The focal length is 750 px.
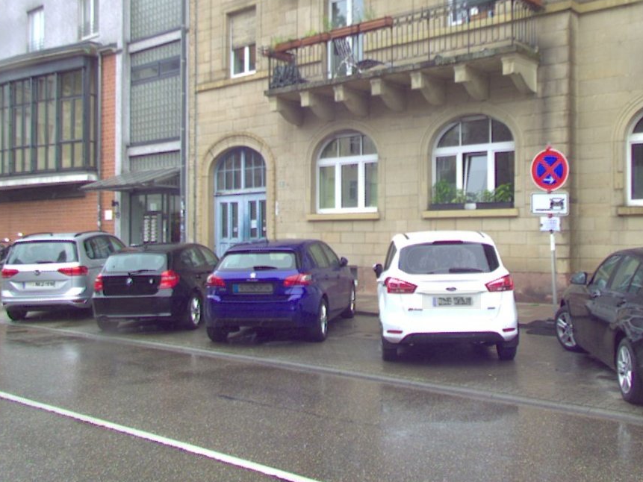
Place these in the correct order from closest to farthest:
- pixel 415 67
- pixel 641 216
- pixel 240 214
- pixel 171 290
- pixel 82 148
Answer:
pixel 171 290
pixel 641 216
pixel 415 67
pixel 240 214
pixel 82 148

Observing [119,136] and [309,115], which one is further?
[119,136]

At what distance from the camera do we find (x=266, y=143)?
19.3m

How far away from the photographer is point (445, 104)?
15.2 meters

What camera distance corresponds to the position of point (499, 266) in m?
8.84

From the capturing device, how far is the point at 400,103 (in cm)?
1577

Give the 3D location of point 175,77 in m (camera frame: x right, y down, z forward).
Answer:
(-4.43, -4.83, 22.53)

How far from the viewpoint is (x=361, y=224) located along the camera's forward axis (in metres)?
16.7

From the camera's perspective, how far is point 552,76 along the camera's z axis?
45.0 feet

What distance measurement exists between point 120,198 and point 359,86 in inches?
429

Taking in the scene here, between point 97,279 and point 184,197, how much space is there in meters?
9.28

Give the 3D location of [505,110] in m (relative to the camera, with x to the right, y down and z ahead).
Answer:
(3.56, -2.46, 14.36)

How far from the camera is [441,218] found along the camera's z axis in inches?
602

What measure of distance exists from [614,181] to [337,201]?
21.0 ft

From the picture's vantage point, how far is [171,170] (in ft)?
73.5

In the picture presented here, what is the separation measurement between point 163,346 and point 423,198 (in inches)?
266

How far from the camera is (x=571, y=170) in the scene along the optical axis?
1072cm

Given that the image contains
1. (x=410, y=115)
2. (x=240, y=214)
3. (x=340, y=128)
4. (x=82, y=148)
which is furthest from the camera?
(x=82, y=148)

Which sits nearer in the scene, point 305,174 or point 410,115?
point 410,115

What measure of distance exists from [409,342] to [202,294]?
11.2ft

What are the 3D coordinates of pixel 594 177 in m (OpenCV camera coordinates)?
(5.01, -1.14, 13.63)

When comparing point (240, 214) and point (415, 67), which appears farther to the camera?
point (240, 214)

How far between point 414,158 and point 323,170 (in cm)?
309
